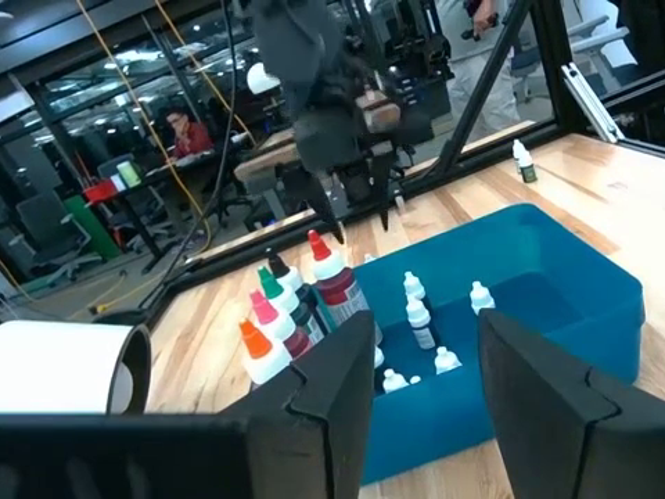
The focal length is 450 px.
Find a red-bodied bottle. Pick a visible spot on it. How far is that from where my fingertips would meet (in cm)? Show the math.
Where the fingertips would meet: pixel (430, 332), depth ≈ 11.0 cm
Red-bodied bottle: pixel (337, 284), depth ≈ 38.3 cm
Forward = object depth - fingertip depth = 38.3 - 11.0 = 27.3 cm
Right of the fingertips ≈ -5.4 cm
Down from the fingertips ≈ 0.7 cm
Distance = sqrt(forward^2 + right^2 + down^2) = sqrt(27.3^2 + (-5.4)^2 + 0.7^2) = 27.8 cm
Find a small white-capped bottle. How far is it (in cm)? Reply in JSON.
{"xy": [485, 298], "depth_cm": 38.0}
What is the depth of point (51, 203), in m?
3.425
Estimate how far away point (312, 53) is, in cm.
33.0
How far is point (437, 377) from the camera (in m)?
0.253
